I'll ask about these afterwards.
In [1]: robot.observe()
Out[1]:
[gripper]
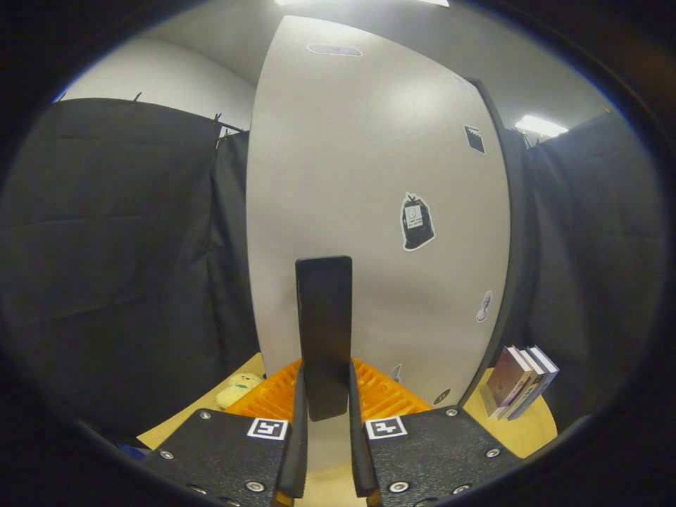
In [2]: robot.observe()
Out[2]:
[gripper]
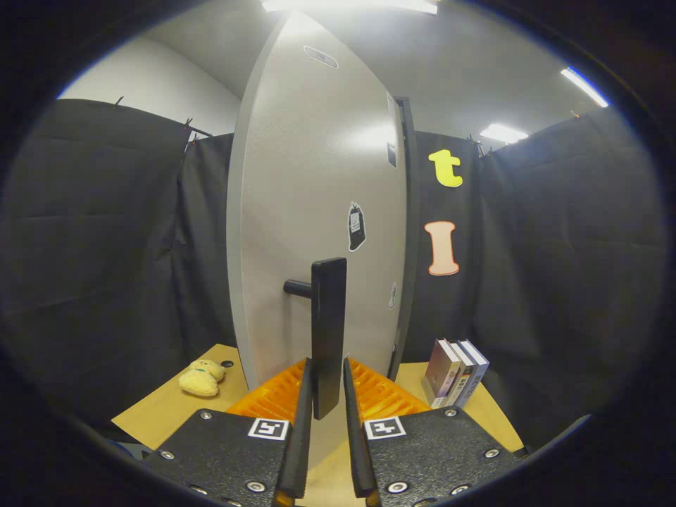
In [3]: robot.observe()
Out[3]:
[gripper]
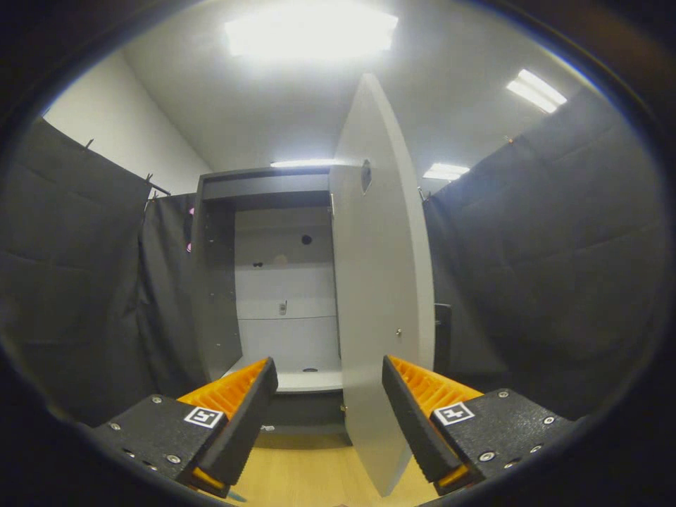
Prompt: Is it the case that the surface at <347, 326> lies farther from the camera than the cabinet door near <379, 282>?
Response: Yes.

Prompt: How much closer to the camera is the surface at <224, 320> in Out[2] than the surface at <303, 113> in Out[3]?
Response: 85.9 cm.

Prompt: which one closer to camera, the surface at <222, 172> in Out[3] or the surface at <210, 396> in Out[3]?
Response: The surface at <210, 396> in Out[3].

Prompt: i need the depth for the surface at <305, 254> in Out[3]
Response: About 81.7 cm.

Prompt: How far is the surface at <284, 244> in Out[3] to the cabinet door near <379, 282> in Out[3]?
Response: About 62.9 cm.

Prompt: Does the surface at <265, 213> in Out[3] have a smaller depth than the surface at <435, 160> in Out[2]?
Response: Yes.

